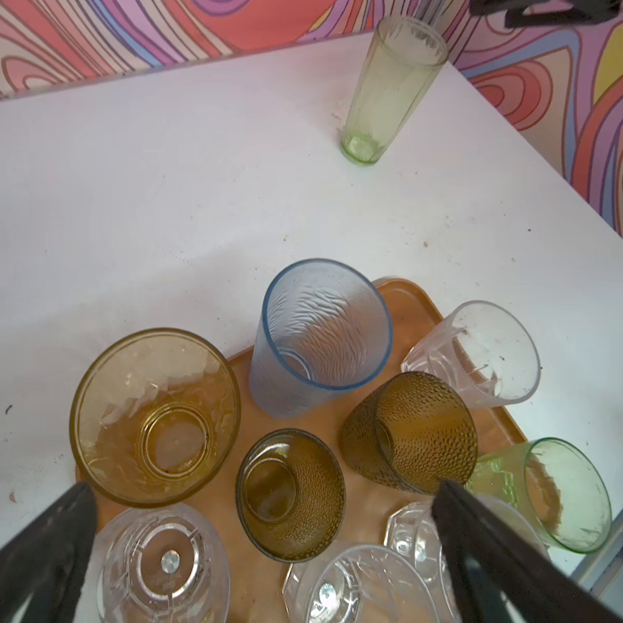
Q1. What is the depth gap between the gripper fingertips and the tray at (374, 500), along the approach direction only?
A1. 14.2 centimetres

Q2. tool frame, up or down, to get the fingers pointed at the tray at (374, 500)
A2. down

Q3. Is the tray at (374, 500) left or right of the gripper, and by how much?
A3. right by 9.9 centimetres

